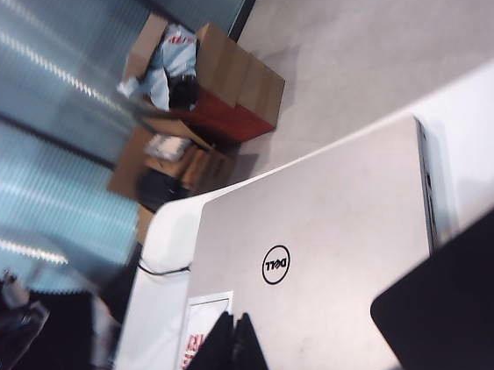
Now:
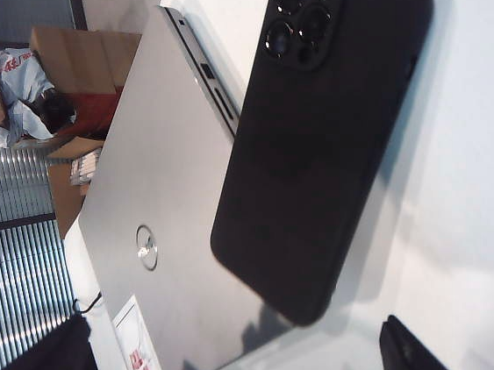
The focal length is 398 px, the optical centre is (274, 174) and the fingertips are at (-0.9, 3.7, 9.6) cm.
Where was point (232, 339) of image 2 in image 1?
out of view
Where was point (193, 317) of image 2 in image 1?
[296, 342]
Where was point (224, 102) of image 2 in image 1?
[432, 209]
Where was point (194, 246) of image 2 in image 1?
[336, 292]
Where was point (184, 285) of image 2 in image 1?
[303, 314]
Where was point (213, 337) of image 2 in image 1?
[310, 368]
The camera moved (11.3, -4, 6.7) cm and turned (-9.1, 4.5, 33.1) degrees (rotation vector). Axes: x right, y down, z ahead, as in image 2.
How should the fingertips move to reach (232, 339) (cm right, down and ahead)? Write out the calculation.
Same point in image 1: out of view, so can't triangulate
Depth by eye ≈ 26.3 cm
Right of the camera = (x - centre x) · depth / focal length = (232 - 274) · 26.3 / 398 = -2.8 cm
Down from the camera = (y - centre y) · depth / focal length = (339 - 174) · 26.3 / 398 = 10.9 cm
Offset = (right, down, depth) - fingertips = (-2.8, 10.9, 26.3) - (-0.9, 3.7, 9.6) = (-1.9, 7.2, 16.7) cm
If I closed now, would that point be between the fingertips? no
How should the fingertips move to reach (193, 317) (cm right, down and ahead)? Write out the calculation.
Same point in image 1: (296, 342)
Lens distortion: small
Corrected for the turn = (296, 342) rotated by (9.1, -4.5, -33.1) degrees = (332, 246)
Disparity in x = 332 - 193 = 139 px
Pixels from centre = 332 - 274 = 58 px
Depth = (focal length · move right - pixels from centre · move ahead) / disparity = (398 · 11.3 - 58 · 6.7) / 139 = (4497.4 - 388.6) / 139 = 4108.8 / 139 = 29.6 cm
Right of the camera = (x - centre x) · depth / focal length = (193 - 274) · 29.6 / 398 = -6.0 cm
Down from the camera = (y - centre y) · depth / focal length = (317 - 174) · 29.6 / 398 = 10.6 cm
Offset = (right, down, depth) - fingertips = (-6.0, 10.6, 29.6) - (-0.9, 3.7, 9.6) = (-5.1, 6.9, 20.0) cm
If I closed now, would that point be between the fingertips? no
